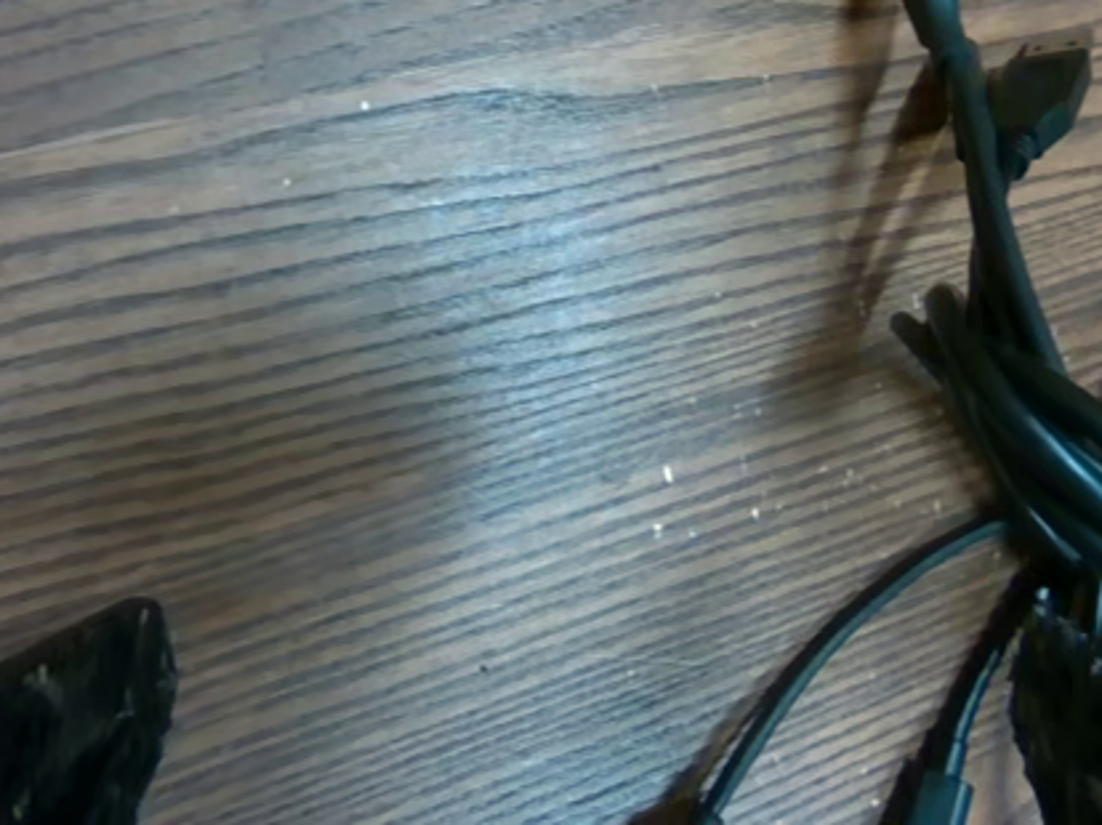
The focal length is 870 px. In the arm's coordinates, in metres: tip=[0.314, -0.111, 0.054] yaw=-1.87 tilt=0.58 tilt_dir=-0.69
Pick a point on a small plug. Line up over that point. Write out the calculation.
Small plug: at (1039, 89)
Spot straight below the gripper: (514, 559)
Error right in the picture ~ 0.101 m
Error up in the picture ~ 0.092 m
Picture right, in the arm's axes = (cos(yaw), sin(yaw)) = (cos(-1.87), sin(-1.87)) = (-0.295, -0.956)
Picture up, in the arm's axes = (-sin(yaw), cos(yaw)) = (0.956, -0.295)
Move = error right * picture right + error up * picture up = 0.101 * (-0.295, -0.956) + 0.092 * (0.956, -0.295) = (0.058, -0.124) m
New position = tip + move = (0.314, -0.111) + (0.058, -0.124) = (0.372, -0.235) m
Length of the move = sqrt(0.058**2 + (-0.124)**2) = 0.137 m
Lined up before moving (within 0.02 m)? 0.137 >= 0.02, so no
